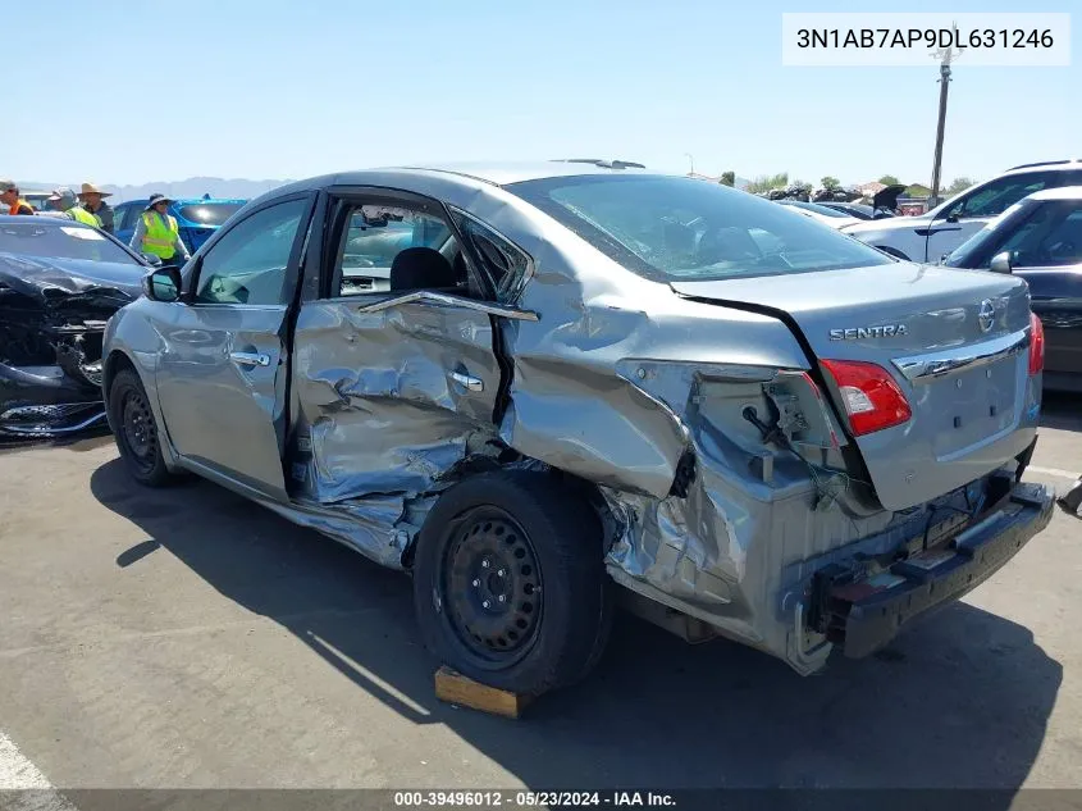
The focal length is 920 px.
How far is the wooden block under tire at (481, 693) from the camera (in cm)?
306.6
